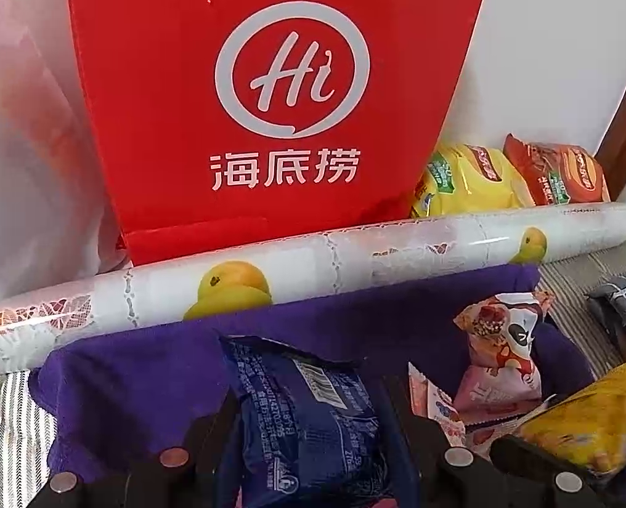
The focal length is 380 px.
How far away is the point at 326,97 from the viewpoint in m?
0.204

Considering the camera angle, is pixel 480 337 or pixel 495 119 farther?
pixel 495 119

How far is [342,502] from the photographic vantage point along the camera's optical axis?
8.9 cm

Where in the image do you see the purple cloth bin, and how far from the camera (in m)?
(124,392), 0.195 m

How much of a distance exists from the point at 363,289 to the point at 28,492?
25.4 centimetres

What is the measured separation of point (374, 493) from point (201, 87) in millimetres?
195

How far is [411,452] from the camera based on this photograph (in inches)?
3.04

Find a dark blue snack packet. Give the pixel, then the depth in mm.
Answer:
[306,435], 91 mm

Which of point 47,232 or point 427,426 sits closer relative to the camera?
point 427,426

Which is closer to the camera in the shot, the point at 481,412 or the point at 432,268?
the point at 481,412

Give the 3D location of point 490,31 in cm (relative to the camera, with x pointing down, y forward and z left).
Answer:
(-23.7, 31.5, -18.3)

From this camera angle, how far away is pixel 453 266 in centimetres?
25.8

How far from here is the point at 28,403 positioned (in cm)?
18.5

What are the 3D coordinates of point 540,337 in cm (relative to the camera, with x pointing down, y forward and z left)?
(5.8, 23.6, -16.6)

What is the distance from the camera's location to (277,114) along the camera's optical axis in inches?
8.07

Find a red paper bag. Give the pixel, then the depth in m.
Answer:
(272, 66), 0.181 m

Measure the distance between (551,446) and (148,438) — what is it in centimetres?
20.5

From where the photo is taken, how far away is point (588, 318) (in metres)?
0.298

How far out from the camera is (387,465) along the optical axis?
95 millimetres

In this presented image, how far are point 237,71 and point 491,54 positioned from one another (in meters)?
0.303
